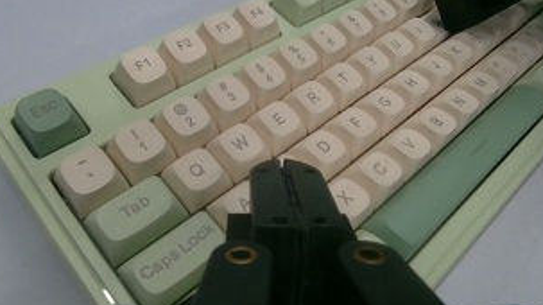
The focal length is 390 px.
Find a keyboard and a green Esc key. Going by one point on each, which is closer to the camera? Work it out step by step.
Keyboard: pixel (323, 76), depth ≈ 16.1 cm
Green Esc key: pixel (51, 126), depth ≈ 12.5 cm
Depths: 12.5 < 16.1
Answer: green Esc key
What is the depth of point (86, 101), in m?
0.142
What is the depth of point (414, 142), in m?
0.147
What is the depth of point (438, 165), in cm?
14.4
